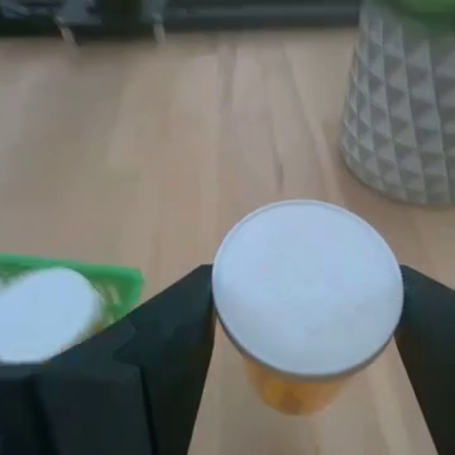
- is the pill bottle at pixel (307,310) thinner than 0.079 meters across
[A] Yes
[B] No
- [A] Yes
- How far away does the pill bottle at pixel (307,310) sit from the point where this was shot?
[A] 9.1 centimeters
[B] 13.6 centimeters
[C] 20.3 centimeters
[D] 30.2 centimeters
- [A] 9.1 centimeters
